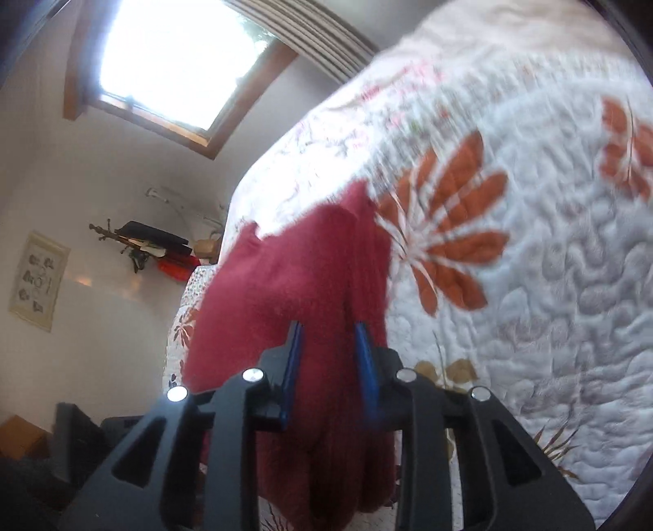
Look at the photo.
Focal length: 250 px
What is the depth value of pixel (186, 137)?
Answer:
From where the picture was taken, pixel (186, 137) is about 1.805 m away.
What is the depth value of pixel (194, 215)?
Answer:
From where the picture was taken, pixel (194, 215) is about 2.648 m away.
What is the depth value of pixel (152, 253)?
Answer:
From where the picture was taken, pixel (152, 253) is about 1.943 m away.
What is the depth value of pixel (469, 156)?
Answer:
From where the picture was taken, pixel (469, 156) is about 0.186 m away.
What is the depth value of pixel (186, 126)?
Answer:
From where the picture was taken, pixel (186, 126) is about 1.782 m away.
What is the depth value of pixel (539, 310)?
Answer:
From where the picture was taken, pixel (539, 310) is about 0.124 m away.
